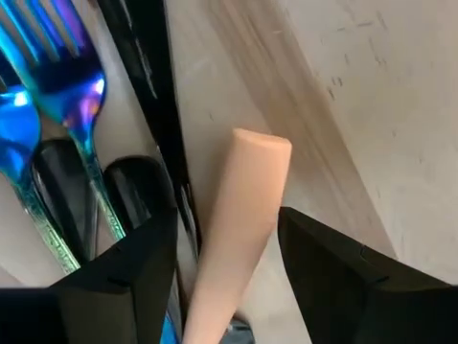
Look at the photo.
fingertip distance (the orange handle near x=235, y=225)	1.0 centimeters
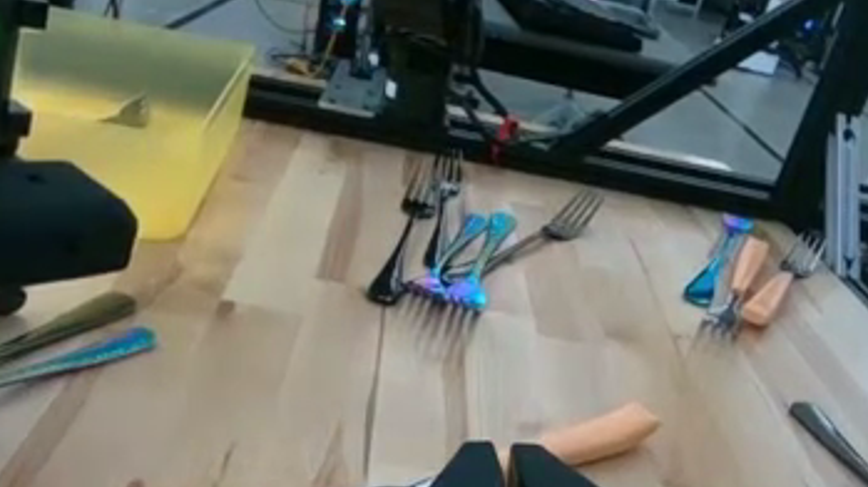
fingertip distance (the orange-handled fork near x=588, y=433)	26.7 centimeters
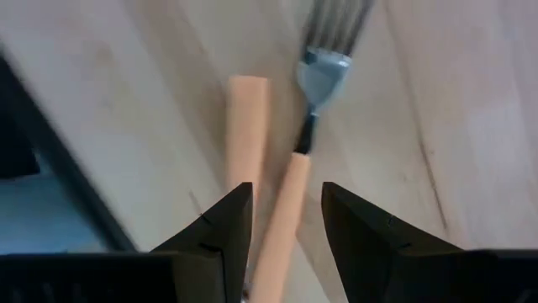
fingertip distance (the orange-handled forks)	4.6 centimeters
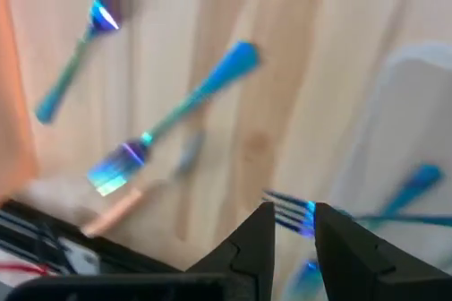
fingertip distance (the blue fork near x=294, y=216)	15.4 centimeters
